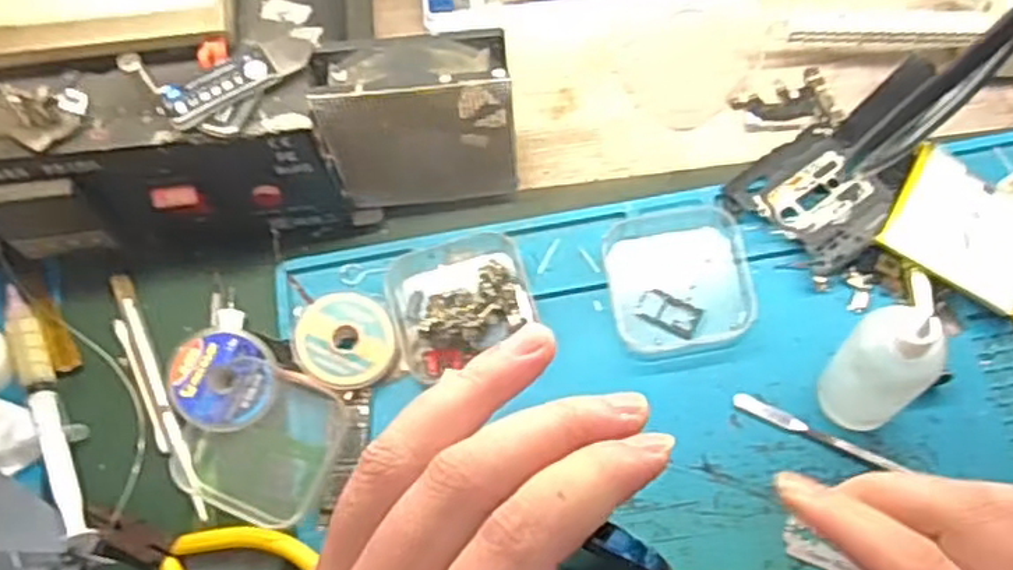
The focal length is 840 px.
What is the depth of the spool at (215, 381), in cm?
37.7
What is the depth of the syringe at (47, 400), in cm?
37.4
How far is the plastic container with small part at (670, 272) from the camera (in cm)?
39.0
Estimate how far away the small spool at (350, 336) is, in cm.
37.9
